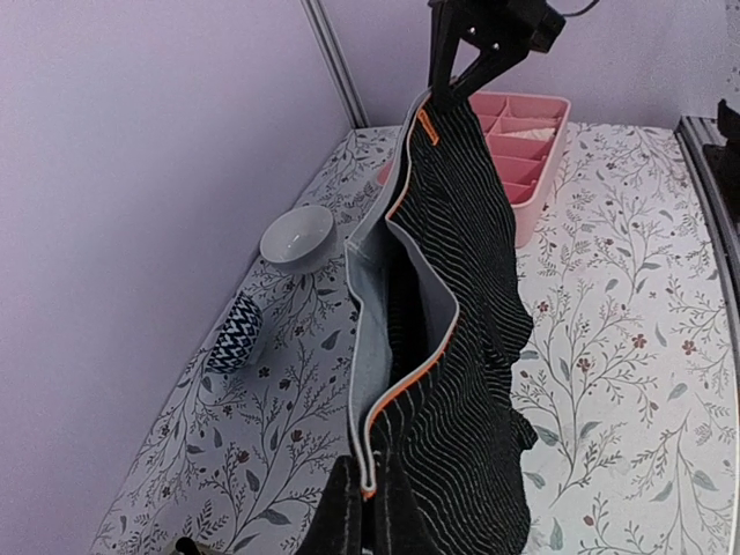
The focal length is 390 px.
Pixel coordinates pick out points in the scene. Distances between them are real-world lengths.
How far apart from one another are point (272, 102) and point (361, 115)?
29.3 centimetres

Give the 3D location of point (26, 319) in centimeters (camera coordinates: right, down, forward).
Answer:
(-38.4, 5.4, 32.8)

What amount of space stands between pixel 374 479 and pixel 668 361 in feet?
1.350

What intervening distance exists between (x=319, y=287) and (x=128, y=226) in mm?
282

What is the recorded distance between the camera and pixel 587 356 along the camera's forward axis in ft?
1.221

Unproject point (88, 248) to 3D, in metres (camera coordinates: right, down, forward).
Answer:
(-0.339, -0.029, 0.398)

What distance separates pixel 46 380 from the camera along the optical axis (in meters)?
0.349

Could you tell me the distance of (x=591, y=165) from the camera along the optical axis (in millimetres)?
562

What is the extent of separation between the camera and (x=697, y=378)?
304 millimetres

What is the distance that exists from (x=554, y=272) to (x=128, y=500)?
643 millimetres

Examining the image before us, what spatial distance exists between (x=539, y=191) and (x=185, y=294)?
508 mm

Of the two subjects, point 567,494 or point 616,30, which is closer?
point 567,494

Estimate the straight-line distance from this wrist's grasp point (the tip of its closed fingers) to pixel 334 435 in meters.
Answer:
0.341

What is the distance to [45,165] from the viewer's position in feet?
1.098

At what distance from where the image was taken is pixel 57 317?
364mm

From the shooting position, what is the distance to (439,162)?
259 mm

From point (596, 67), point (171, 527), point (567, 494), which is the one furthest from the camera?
point (596, 67)

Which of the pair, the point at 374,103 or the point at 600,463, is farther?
the point at 374,103

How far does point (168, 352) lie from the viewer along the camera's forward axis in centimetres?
51.5

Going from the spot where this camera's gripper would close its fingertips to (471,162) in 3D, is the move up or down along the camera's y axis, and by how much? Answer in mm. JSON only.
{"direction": "up", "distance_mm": 134}

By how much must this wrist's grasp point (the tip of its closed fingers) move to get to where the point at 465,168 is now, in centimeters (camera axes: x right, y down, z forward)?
(7.2, -12.8, 18.3)

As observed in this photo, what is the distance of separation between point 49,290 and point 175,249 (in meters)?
0.197

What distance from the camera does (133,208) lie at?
451 millimetres

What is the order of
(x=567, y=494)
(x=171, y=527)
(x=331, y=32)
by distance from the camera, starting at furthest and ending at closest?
(x=331, y=32), (x=171, y=527), (x=567, y=494)

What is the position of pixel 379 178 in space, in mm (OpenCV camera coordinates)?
(24, -170, 705)

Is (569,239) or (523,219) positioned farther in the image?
(569,239)

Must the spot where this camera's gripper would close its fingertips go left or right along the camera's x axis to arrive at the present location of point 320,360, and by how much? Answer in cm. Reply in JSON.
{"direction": "left", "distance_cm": 5.8}
